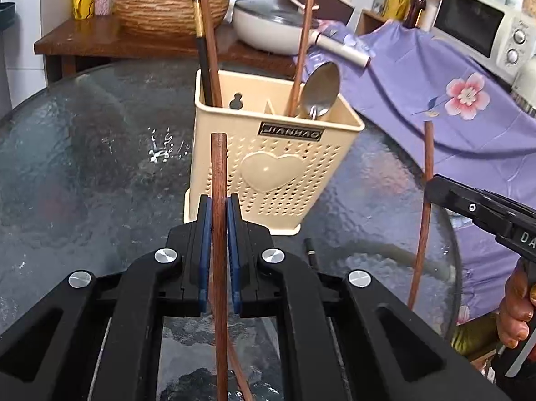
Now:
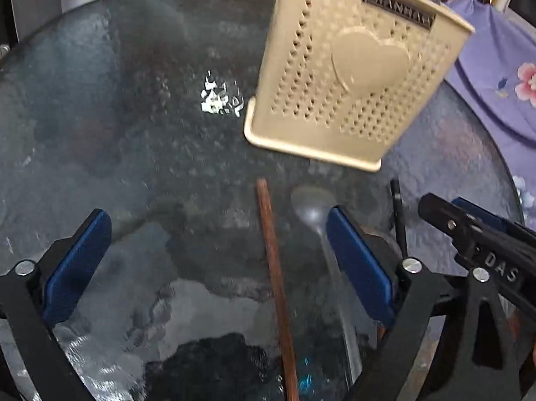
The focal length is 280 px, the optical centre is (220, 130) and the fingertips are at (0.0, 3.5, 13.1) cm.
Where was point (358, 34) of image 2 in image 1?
[259, 155]
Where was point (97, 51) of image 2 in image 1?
[49, 140]
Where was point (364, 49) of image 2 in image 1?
[265, 164]
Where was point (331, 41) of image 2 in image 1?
[238, 163]
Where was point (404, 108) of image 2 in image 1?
[308, 192]
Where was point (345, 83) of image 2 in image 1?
[254, 186]
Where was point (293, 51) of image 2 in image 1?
[210, 171]
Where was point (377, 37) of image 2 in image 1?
[274, 154]
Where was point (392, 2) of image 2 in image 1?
[285, 129]
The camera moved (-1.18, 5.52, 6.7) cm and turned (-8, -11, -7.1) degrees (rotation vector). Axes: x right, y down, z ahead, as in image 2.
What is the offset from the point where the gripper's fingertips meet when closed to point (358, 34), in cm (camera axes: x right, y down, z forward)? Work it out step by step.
In image 1: (259, 155)
Lens distortion: too large to triangulate
Depth by eye: about 14.9 cm
Right of the camera: about 8.4 cm
Down from the camera: about -5.9 cm
From the fingertips = (right, down, depth) - fingertips = (8.4, -5.9, 14.9) - (0.0, 3.5, 13.1) = (8.4, -9.4, 1.8) cm
If I closed now, would that point be between the fingertips? no
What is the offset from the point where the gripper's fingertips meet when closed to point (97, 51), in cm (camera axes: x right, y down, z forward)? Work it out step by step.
In image 1: (49, 140)
Lens distortion: too large to triangulate
Depth by eye: about 30.8 cm
Right of the camera: about -15.1 cm
Down from the camera: about -9.6 cm
From the fingertips = (right, down, depth) - fingertips = (-15.1, -9.6, 30.8) - (0.0, 3.5, 13.1) = (-15.1, -13.1, 17.7) cm
If I closed now, would that point be between the fingertips? no
